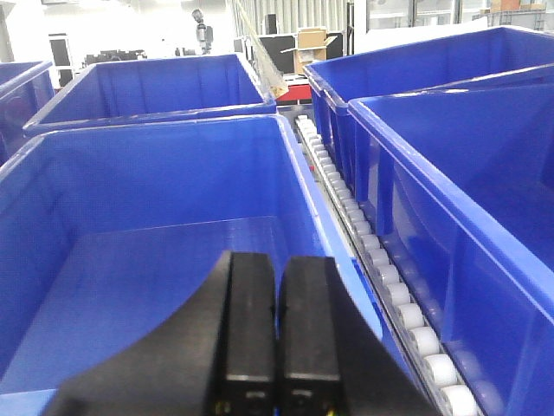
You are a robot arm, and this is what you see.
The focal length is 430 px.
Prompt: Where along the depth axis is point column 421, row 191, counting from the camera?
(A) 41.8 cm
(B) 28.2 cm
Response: A

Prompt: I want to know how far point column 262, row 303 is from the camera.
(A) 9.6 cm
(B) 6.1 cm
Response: A

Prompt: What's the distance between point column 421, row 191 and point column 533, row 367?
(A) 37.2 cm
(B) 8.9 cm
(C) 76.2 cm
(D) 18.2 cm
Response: D

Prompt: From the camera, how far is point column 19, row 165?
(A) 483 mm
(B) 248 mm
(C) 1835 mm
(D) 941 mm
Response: A

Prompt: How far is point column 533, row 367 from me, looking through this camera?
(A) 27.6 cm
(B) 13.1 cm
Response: A

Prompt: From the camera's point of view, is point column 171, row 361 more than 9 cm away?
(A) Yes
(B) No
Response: B

